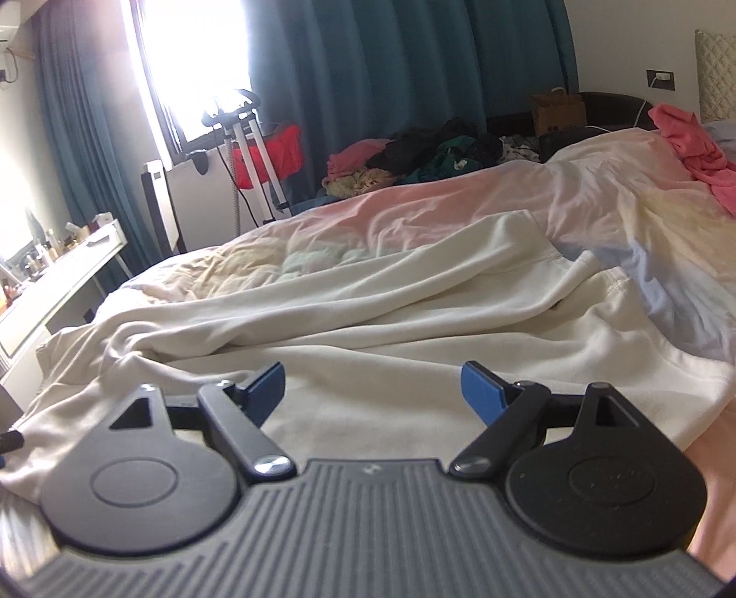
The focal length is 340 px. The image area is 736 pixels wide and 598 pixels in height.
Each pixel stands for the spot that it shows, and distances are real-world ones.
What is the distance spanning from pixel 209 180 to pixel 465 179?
1.682 metres

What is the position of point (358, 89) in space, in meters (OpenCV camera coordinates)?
(-0.091, -0.990, 1.509)

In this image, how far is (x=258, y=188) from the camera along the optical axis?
1.208 metres

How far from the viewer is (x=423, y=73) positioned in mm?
1472

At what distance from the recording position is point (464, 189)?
61.7 centimetres

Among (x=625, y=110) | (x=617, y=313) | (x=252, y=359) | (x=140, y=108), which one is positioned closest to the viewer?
(x=617, y=313)

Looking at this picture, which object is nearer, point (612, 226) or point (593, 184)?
point (612, 226)

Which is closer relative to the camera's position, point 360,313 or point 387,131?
point 360,313

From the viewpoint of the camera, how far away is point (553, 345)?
1.009 feet

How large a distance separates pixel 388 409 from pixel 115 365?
15.69 inches

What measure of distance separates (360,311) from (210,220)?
1.789 metres

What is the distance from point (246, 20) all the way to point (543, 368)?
1954 mm

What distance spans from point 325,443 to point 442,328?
0.580 feet

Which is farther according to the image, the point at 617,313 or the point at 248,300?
the point at 248,300

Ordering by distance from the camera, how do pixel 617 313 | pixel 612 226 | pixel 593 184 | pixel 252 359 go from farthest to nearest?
pixel 593 184
pixel 612 226
pixel 252 359
pixel 617 313

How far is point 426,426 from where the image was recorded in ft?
0.886

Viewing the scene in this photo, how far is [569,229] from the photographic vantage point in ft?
1.646

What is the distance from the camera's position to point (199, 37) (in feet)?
4.576

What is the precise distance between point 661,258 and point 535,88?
62.22 inches

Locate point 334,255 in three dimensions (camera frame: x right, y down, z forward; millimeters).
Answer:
(-70, -54, 568)

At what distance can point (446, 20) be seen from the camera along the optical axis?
1.305m

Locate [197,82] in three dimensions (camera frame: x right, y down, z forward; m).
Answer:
(-1.055, -1.212, 1.545)

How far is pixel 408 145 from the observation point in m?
1.361
